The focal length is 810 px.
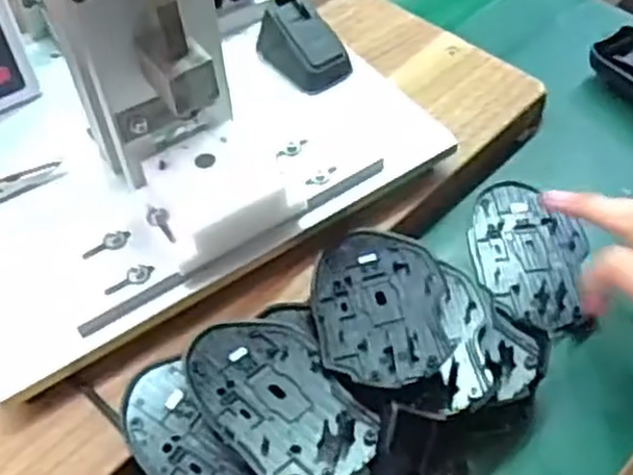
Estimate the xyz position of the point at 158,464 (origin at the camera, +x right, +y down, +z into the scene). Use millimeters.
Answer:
(-79, 113, 412)

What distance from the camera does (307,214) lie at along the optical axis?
19.01 inches

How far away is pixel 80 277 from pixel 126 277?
0.026 m

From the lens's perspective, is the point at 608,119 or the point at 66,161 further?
the point at 608,119

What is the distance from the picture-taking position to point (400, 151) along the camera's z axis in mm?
506

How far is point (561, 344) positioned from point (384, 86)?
0.674 feet

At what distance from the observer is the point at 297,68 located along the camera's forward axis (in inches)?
21.44

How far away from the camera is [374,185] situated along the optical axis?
1.624 feet

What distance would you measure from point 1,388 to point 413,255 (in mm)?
235

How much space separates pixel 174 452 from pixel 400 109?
0.257 metres

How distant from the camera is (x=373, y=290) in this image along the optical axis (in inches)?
18.25

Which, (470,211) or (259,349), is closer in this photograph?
(259,349)

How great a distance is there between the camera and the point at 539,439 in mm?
449

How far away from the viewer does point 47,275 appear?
1.491ft

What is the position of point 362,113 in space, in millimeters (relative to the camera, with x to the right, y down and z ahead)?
(30, -82, 530)

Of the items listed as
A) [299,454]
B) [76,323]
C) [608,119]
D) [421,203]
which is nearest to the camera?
[299,454]

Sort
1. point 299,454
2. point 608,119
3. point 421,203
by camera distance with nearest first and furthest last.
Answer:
1. point 299,454
2. point 421,203
3. point 608,119

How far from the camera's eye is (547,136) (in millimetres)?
581

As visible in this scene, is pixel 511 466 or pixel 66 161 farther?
pixel 66 161

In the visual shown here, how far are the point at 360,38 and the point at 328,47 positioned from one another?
0.269 ft

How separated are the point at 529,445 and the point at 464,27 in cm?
37.6

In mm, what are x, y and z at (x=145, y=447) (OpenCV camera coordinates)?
(-86, 105, 415)

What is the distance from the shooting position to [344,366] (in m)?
0.428
